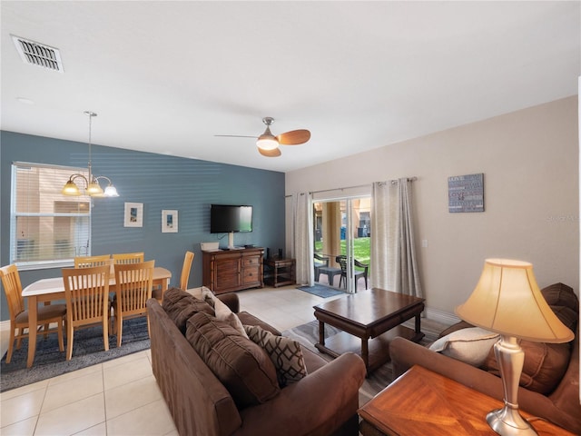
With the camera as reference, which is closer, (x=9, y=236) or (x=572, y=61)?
(x=572, y=61)

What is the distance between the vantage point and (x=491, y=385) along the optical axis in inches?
49.2

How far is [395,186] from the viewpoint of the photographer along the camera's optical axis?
3998 mm

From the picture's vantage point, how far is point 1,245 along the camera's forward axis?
11.2ft

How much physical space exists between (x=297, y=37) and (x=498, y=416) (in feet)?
7.59

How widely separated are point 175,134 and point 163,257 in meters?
2.29

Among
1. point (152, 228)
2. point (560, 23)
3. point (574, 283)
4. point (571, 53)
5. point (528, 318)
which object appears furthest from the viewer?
point (152, 228)

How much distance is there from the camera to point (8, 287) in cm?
250

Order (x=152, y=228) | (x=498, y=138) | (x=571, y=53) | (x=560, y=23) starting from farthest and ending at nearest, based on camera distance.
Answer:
(x=152, y=228) → (x=498, y=138) → (x=571, y=53) → (x=560, y=23)

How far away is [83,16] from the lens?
154cm

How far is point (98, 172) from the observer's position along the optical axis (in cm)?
406

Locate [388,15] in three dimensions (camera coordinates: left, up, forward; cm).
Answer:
(-60, 124, 154)

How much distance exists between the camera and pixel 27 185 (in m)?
3.62

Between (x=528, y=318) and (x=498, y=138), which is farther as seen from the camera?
(x=498, y=138)

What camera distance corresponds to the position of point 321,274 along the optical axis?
19.3 ft

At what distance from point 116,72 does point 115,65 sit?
10cm

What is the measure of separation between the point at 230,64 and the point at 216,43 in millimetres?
232

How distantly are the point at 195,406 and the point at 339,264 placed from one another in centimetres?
439

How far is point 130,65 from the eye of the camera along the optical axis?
6.61 ft

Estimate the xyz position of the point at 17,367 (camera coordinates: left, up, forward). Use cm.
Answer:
(268, -147, 247)

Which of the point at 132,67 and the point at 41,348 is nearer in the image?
the point at 132,67

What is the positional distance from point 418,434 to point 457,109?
3120mm

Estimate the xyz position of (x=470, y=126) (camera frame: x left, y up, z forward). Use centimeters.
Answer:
(-232, 118, 324)
